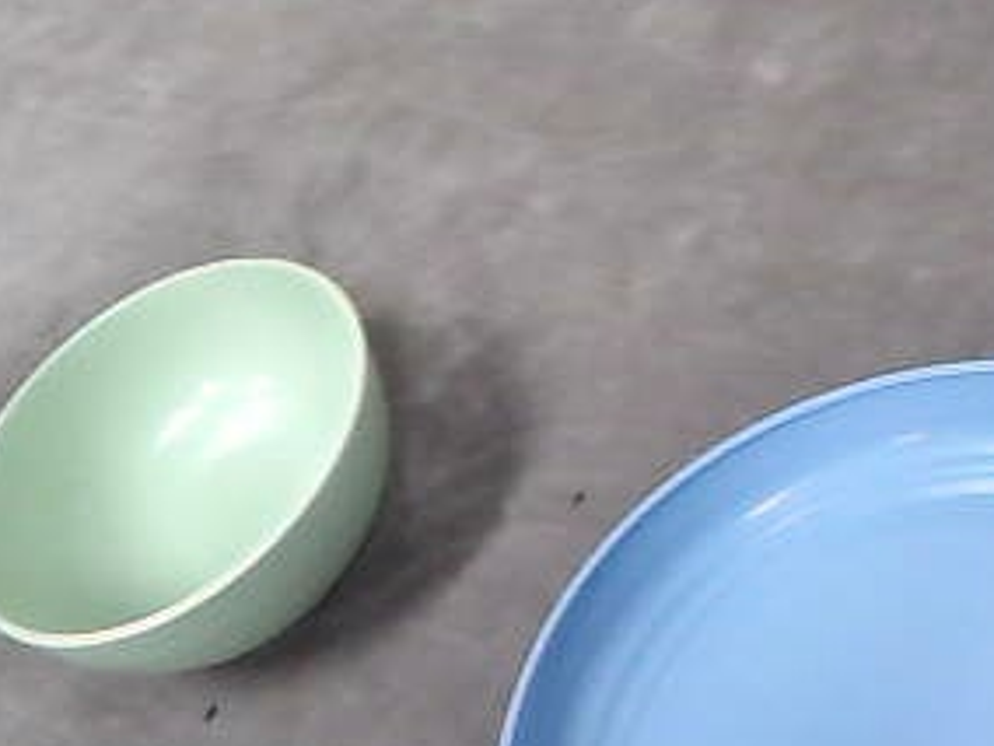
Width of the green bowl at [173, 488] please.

13.4 centimeters

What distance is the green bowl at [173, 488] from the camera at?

51.5 centimeters

